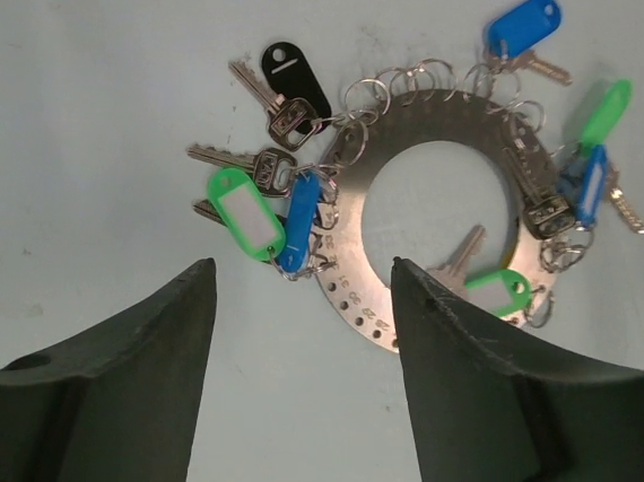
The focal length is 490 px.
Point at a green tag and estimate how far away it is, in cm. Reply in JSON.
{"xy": [244, 211], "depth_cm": 23.4}
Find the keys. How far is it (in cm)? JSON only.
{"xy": [523, 25], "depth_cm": 25.6}
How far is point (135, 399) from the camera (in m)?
0.08
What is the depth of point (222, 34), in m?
0.24
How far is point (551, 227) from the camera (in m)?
0.25
